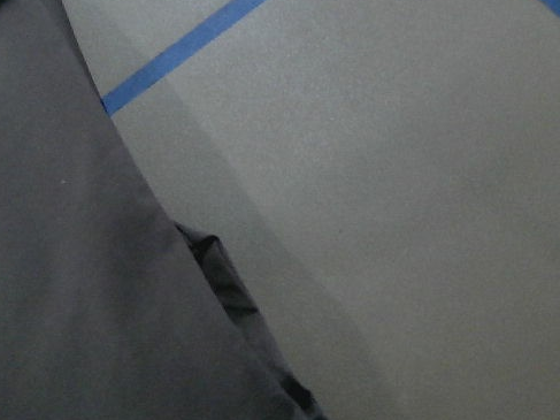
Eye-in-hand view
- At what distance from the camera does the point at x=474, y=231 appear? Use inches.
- 7.3 in
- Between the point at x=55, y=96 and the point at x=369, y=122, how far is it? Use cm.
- 13.1 cm
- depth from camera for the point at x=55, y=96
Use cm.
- 21.9 cm
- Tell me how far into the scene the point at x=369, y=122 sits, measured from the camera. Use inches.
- 7.9 in
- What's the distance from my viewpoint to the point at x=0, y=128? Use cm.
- 22.3 cm
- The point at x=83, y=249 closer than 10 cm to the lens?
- no
